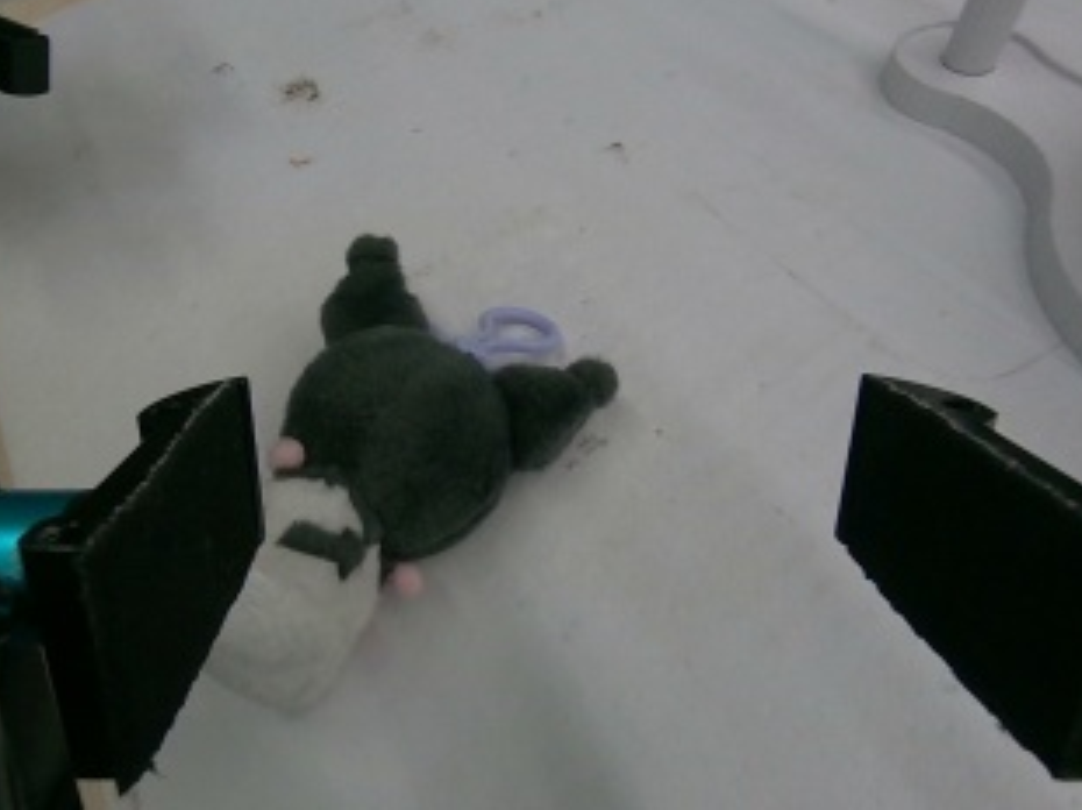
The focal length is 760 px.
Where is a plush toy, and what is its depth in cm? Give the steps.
Position in the image: (413, 431)
Edges: (261, 701), (463, 354)
Size in pixels = sqrt((463 - 261)^2 + (701 - 354)^2) = 402 px
Actual size ≈ 9.6 cm
Depth = focal length * actual size / size in pixels = 760 * 9.6 / 402 = 18.1 cm
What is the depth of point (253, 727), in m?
0.20
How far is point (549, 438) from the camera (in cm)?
20.9
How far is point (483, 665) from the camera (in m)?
0.20
